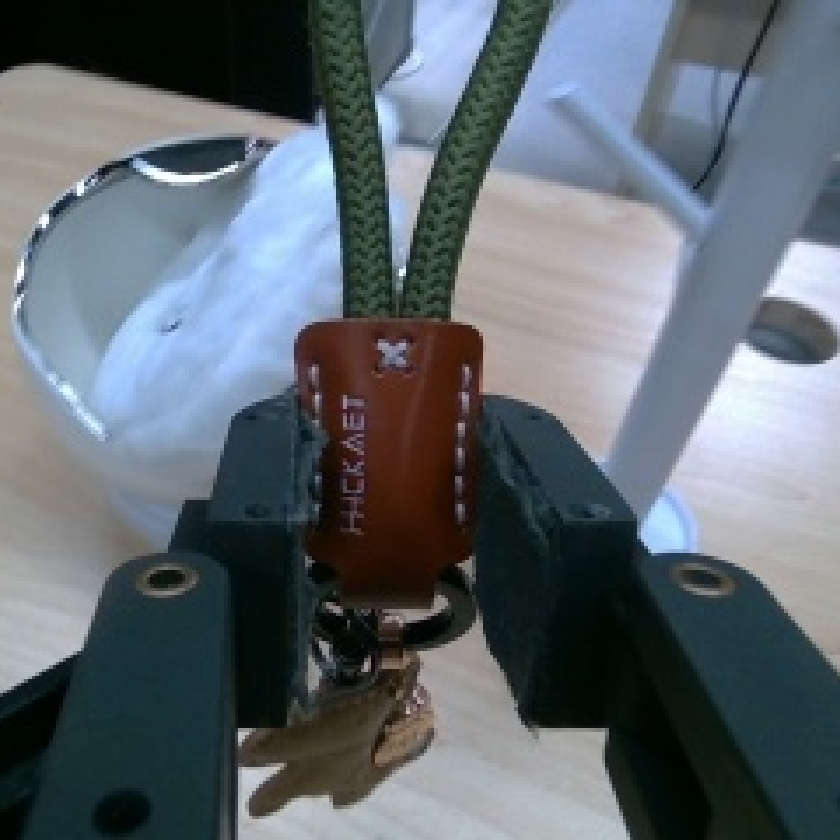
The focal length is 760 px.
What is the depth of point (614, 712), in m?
0.08
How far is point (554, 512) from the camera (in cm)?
7.4
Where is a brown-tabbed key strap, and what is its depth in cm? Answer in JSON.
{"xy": [386, 372], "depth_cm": 8.9}
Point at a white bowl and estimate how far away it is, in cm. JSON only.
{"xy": [120, 222], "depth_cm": 27.8}
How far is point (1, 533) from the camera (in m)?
0.29
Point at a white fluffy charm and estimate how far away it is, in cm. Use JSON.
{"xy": [197, 358], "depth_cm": 19.4}
